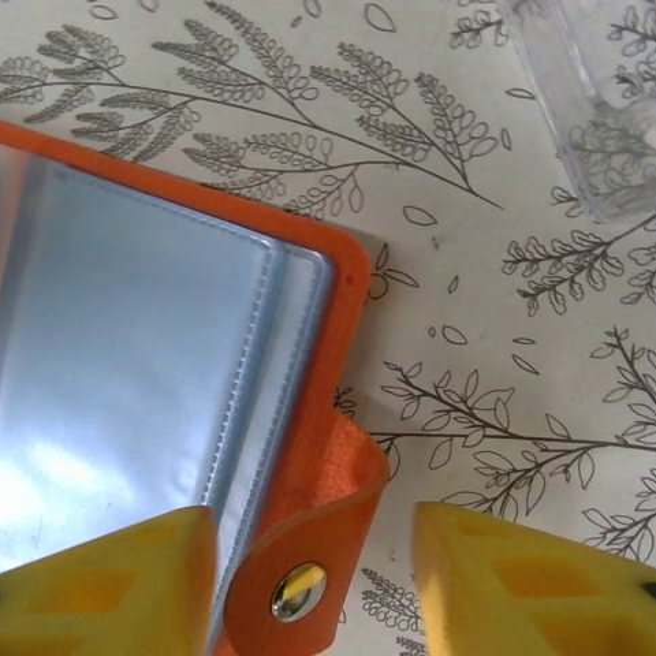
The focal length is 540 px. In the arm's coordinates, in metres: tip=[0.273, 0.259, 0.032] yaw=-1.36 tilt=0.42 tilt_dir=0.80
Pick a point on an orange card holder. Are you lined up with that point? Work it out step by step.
Orange card holder: pixel (330, 474)
Spot straight below the gripper: (315, 530)
Offset right in the image ≈ 0.000 m
Offset up in the image ≈ 0.006 m
Image right, in the arm's axes = (cos(yaw), sin(yaw)) = (cos(-1.36), sin(-1.36)) = (0.209, -0.978)
Image up, in the arm's axes = (-sin(yaw), cos(yaw)) = (0.978, 0.209)
Move = offset right · image right + offset up · image up = 0.000 · (0.209, -0.978) + 0.006 · (0.978, 0.209) = (0.006, 0.001) m
Goal = tip + move = (0.273, 0.259) + (0.006, 0.001) = (0.279, 0.260) m
Distance to move = √(0.006² + 0.001²) = 0.006 m
Lined up (within 0.02 m)? 0.006 < 0.02, so yes
